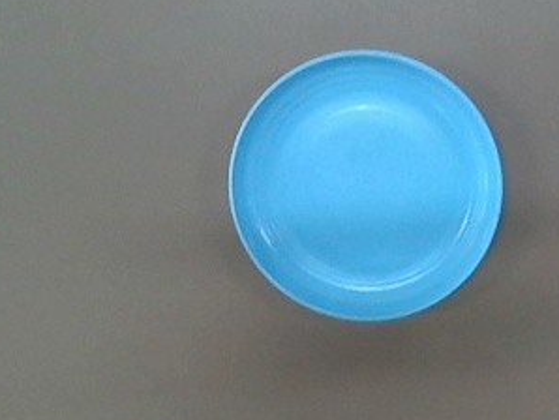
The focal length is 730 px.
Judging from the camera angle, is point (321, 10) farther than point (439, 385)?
No

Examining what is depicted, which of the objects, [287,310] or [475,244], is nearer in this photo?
[475,244]

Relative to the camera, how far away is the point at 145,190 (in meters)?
0.58

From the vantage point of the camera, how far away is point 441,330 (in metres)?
0.56

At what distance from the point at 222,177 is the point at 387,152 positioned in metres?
0.13

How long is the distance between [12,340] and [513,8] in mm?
469

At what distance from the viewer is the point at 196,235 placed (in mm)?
579

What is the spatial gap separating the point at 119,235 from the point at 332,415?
0.22 m

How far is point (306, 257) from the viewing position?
55.7 centimetres

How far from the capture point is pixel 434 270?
21.07 inches

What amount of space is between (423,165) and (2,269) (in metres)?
0.34

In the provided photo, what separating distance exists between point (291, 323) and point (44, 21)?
0.944 feet

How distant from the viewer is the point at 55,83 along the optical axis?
22.64 inches

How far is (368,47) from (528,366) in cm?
27.6

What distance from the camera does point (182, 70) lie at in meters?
0.56

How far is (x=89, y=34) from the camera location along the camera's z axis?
563 millimetres

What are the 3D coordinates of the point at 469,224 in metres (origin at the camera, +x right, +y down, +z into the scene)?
(0.141, 0.010, 0.525)

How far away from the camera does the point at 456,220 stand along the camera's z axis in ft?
1.74

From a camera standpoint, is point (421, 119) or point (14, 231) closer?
point (421, 119)

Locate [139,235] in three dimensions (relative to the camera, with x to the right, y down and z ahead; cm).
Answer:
(-10.5, 2.0, 58.7)

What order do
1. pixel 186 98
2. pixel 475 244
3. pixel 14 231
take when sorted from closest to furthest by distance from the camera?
pixel 475 244
pixel 186 98
pixel 14 231

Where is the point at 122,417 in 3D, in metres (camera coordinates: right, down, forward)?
(-0.126, 0.171, 0.622)

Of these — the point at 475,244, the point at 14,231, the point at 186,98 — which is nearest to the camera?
the point at 475,244
